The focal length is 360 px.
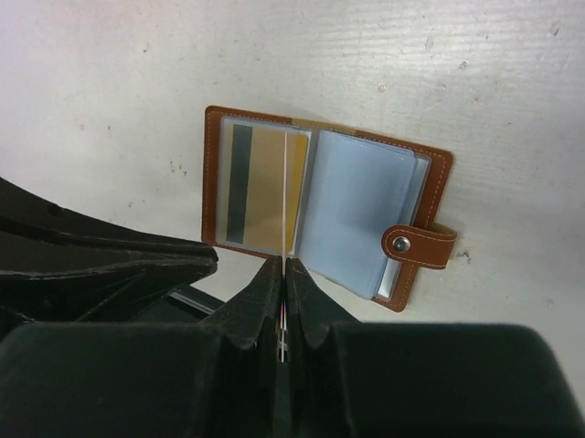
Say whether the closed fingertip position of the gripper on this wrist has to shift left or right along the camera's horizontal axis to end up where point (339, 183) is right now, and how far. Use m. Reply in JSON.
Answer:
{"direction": "right", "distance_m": 0.033}

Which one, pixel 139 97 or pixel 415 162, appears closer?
pixel 415 162

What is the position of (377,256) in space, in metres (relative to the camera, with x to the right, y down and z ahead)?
(0.054, 0.024, 0.222)

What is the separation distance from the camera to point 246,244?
0.864 ft

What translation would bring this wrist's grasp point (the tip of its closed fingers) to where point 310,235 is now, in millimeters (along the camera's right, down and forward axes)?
(16, -6, 98)

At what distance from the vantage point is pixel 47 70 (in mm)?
400

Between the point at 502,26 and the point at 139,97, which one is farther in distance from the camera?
the point at 139,97

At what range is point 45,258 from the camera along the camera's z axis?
151 millimetres

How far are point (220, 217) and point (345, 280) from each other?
0.324 feet

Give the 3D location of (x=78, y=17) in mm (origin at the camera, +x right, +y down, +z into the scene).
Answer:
(-205, -194, 344)

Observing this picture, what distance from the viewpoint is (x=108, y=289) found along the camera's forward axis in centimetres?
18.3

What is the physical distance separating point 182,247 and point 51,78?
0.343 m

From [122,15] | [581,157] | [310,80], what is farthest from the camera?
[122,15]

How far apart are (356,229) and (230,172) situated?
9.2 cm

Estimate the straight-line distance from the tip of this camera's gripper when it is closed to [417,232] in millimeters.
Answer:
85

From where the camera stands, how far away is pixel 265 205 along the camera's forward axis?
0.817 ft

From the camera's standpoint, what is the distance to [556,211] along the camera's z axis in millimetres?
173

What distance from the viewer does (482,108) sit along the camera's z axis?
0.179 metres

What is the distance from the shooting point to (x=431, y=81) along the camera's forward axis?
189 mm

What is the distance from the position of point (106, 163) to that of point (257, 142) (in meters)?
0.231

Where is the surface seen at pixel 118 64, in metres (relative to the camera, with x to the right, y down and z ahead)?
(-0.159, -0.142, 0.328)

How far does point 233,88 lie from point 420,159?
0.145 m

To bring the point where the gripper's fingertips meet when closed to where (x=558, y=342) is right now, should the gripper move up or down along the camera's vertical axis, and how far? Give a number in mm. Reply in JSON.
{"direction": "down", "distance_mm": 47}

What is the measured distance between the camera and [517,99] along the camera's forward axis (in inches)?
6.70

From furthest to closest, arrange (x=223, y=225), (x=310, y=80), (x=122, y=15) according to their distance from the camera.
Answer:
(x=122, y=15) > (x=223, y=225) > (x=310, y=80)

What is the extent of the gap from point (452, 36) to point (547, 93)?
0.052 metres

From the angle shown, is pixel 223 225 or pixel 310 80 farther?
pixel 223 225
